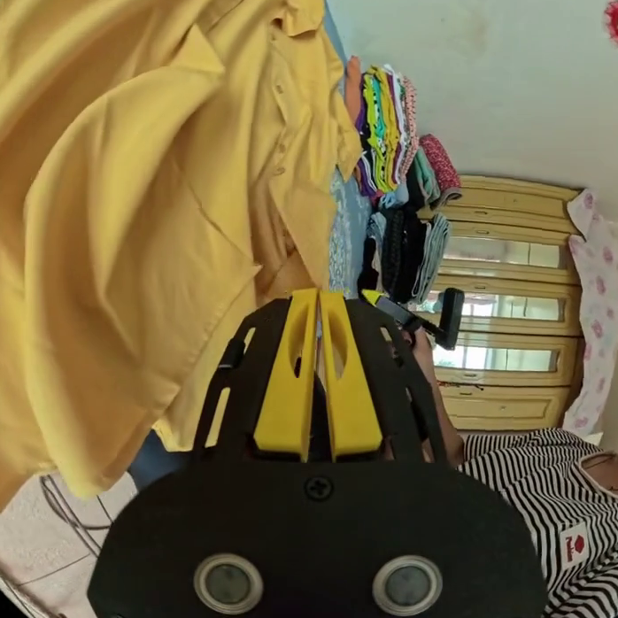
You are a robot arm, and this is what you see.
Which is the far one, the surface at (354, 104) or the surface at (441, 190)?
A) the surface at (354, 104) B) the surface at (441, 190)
B
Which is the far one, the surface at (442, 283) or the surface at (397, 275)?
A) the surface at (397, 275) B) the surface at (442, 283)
B
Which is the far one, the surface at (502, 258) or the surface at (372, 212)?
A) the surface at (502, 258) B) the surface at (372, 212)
A
